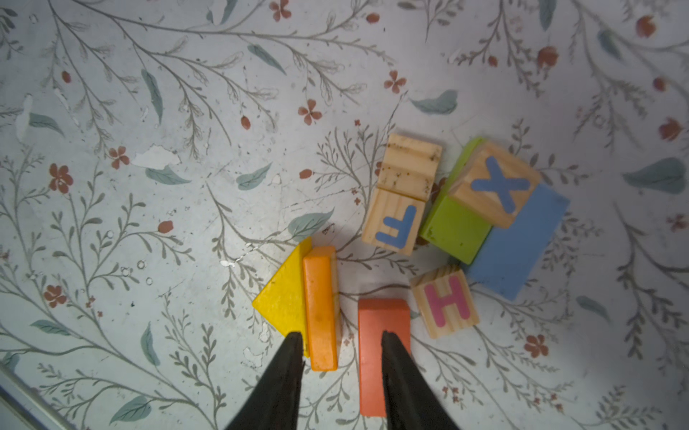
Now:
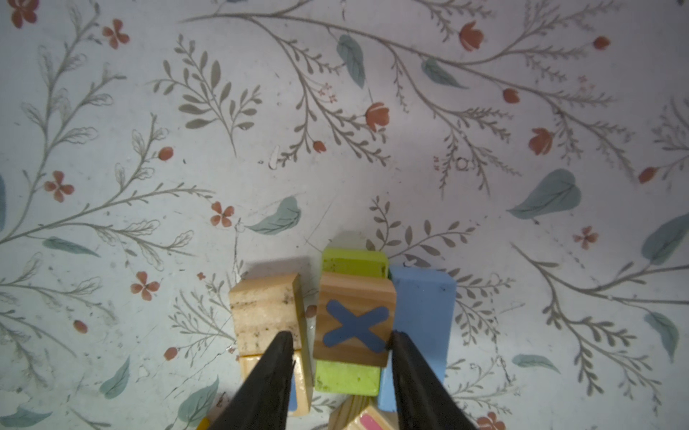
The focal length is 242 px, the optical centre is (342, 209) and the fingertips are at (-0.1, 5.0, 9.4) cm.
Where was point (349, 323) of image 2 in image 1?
[497, 180]
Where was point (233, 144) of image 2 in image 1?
[427, 32]
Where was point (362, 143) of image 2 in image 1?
[528, 73]
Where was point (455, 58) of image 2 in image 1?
[627, 38]
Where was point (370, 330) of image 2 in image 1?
[509, 193]
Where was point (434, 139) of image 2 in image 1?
[584, 93]
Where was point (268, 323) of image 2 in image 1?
[411, 170]
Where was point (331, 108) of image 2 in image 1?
[515, 36]
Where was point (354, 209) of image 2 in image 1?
[499, 121]
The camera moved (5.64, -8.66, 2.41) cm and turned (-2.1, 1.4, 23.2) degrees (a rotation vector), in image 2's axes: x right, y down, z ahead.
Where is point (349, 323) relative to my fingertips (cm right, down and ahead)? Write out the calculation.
In image 1: (497, 180)
Lens distortion: small
Corrected for the turn = (497, 180) rotated by (2.1, -1.4, -23.2) degrees = (465, 114)
Disparity in y = 114 - 323 = -209 px
Pixels from centre = 114 - 209 = -95 px
Depth = (focal length · move down - pixels from centre · move ahead) / disparity = (242 · (-8.66) - (-95) · 2.41) / (-209) = (-2095.72 - (-228.95)) / (-209) = -1866.77 / (-209) = 8.9 cm
Right of the camera ≈ 0.3 cm
Down from the camera ≈ 4.0 cm
From the fingertips = (right, down, depth) - fingertips = (0.3, 4.0, 8.9) - (-0.1, 5.0, 9.4) = (0.4, -1.0, -0.5) cm
Between the fingers? maybe
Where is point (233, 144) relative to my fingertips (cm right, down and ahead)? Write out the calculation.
In image 1: (427, 32)
Lens distortion: small
Corrected for the turn = (427, 32) rotated by (2.1, -1.4, -23.2) degrees = (343, 0)
Disparity in y = 0 - 144 = -144 px
Pixels from centre = 0 - 209 = -209 px
Depth = (focal length · move down - pixels from centre · move ahead) / disparity = (242 · (-8.66) - (-209) · 2.41) / (-144) = (-2095.72 - (-503.69)) / (-144) = -1592.03 / (-144) = 11.1 cm
Right of the camera ≈ -5.0 cm
Down from the camera ≈ -2.8 cm
From the fingertips = (right, down, depth) - fingertips = (-5.0, -2.8, 11.1) - (-0.1, 5.0, 9.4) = (-4.9, -7.8, 1.7) cm
Between the fingers? no
